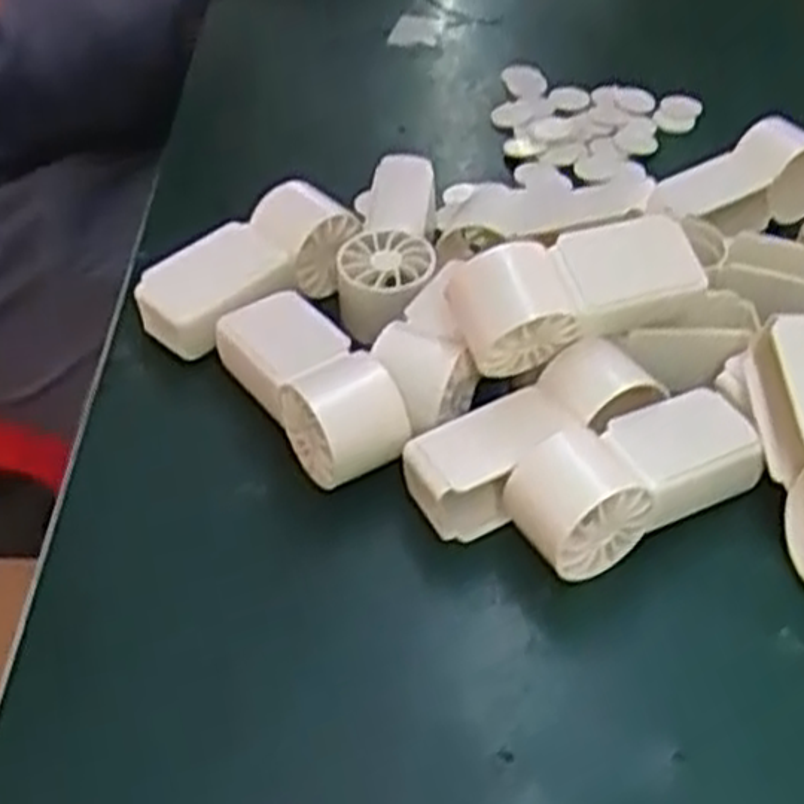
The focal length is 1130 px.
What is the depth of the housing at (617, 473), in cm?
38.5
